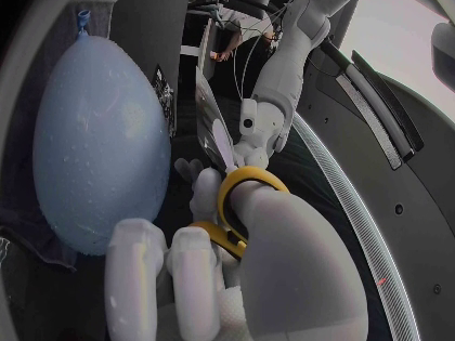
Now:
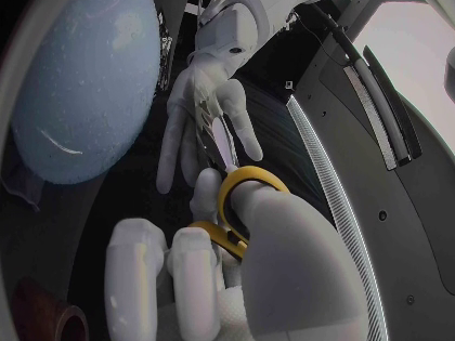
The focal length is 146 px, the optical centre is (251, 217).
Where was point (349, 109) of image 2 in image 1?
[349, 110]
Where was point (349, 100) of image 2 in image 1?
[348, 100]
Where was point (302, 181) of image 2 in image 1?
[315, 192]
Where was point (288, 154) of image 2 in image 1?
[297, 168]
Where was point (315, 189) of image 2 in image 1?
[328, 197]
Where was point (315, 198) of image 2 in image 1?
[328, 206]
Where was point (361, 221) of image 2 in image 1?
[377, 219]
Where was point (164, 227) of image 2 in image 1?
hidden
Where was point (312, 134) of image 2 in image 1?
[318, 143]
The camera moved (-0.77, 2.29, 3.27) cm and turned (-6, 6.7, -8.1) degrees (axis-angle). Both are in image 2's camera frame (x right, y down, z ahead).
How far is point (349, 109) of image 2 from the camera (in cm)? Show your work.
Same point in image 1: (349, 110)
Lens distortion: too large to triangulate
Estimated depth: about 134.5 cm
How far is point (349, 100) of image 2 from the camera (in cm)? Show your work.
Same point in image 1: (348, 100)
Lens distortion: too large to triangulate
Estimated depth: about 133.4 cm
